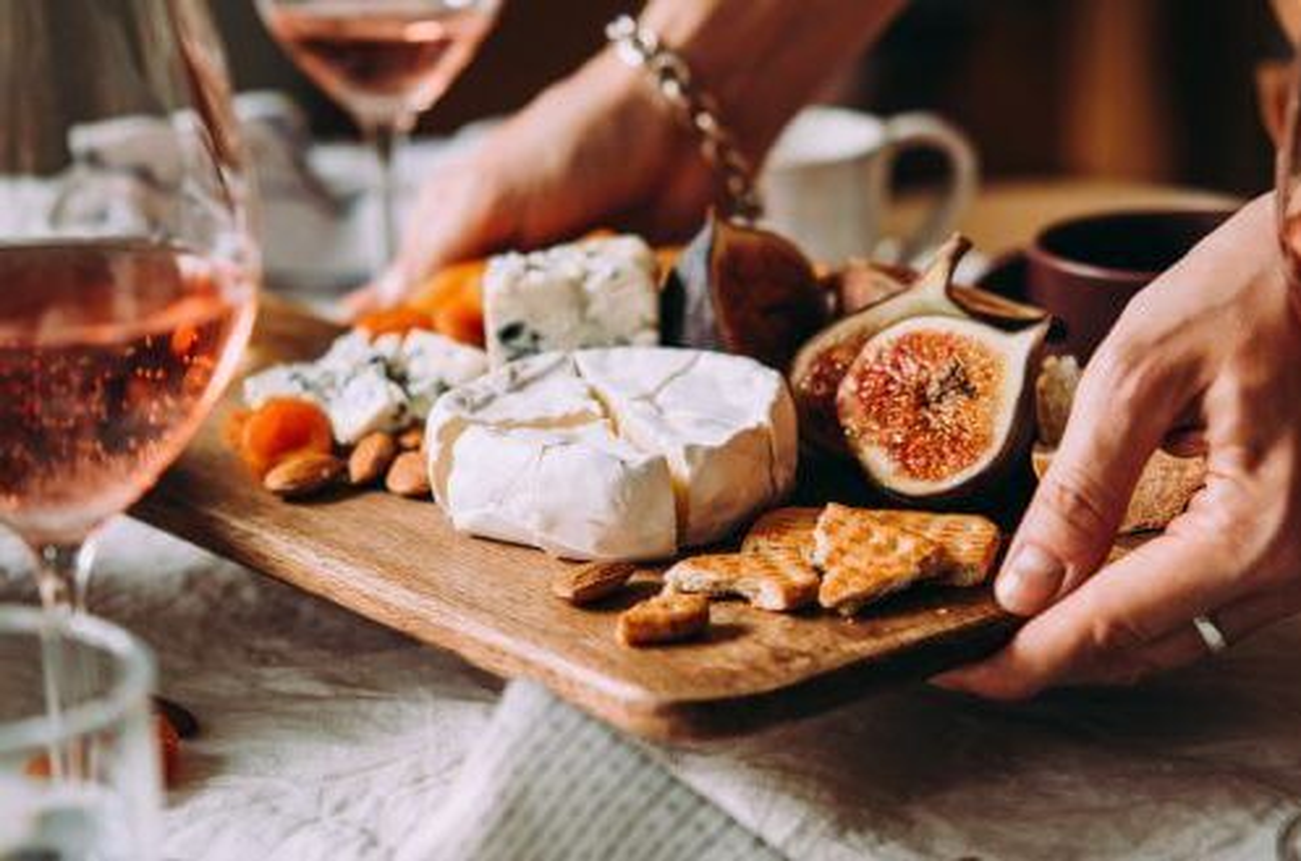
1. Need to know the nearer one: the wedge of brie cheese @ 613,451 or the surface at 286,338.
wedge of brie cheese @ 613,451
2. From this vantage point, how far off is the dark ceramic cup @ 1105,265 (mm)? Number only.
962
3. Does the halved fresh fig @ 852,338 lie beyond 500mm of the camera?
Yep.
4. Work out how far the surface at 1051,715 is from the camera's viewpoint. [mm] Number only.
795
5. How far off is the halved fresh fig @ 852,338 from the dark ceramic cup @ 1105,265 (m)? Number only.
0.130
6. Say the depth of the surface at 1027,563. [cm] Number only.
76.9
